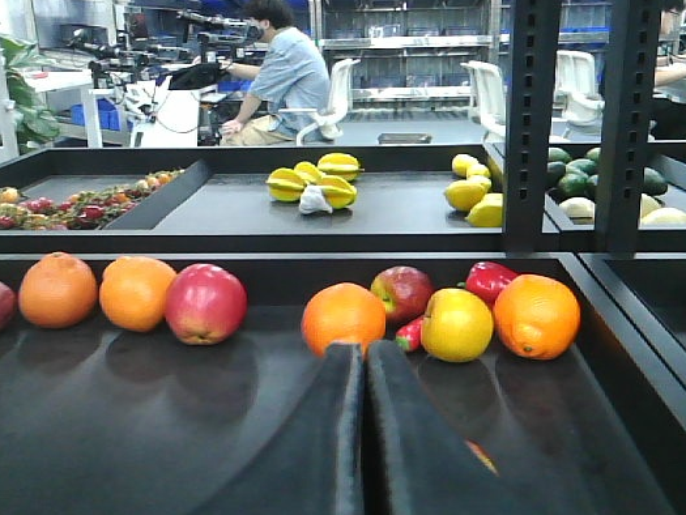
the spot at pixel (196,434) further than 100 cm from cam
[A] Yes
[B] No
-> B
the spot at pixel (255,469) further than 3 cm from cam
[A] Yes
[B] No
-> A
the spot at pixel (238,417) further than 30 cm from cam
[A] Yes
[B] No
-> A
the spot at pixel (32,247) further than 50 cm from cam
[A] No
[B] Yes
-> B
